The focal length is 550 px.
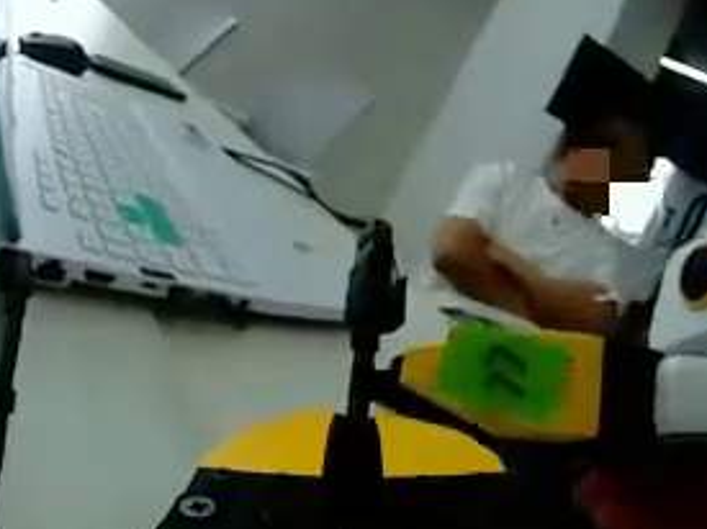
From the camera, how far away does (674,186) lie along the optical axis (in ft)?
12.528

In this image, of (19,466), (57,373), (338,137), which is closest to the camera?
(19,466)

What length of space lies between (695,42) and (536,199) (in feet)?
10.295

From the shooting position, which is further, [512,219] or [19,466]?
[512,219]

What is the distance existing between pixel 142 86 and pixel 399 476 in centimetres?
75.0

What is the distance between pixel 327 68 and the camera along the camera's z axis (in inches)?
117.72

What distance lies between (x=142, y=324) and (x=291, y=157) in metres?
1.482

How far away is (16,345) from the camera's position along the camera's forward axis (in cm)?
15.4

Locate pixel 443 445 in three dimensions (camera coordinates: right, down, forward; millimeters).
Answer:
(17, 35, 98)

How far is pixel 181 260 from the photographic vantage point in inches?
10.69

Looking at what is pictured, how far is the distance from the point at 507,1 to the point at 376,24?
90.4 centimetres

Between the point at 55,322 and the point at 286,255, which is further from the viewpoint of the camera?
the point at 286,255

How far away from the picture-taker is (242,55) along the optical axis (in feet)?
8.900

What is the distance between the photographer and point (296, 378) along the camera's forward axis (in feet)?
0.900

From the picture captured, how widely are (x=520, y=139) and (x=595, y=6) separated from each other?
0.718 m

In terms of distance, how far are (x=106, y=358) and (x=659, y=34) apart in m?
2.900

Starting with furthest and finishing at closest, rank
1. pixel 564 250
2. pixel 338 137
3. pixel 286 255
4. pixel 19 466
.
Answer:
1. pixel 338 137
2. pixel 564 250
3. pixel 286 255
4. pixel 19 466

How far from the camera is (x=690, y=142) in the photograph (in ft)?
11.939

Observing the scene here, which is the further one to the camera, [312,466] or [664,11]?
[664,11]

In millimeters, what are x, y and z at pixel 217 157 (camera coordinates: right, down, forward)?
(-132, -100, 507)

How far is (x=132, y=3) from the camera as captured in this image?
2.282 meters

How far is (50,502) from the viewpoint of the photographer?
13.1 centimetres

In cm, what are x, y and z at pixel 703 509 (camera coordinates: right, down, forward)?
(10.8, 8.3, 13.4)
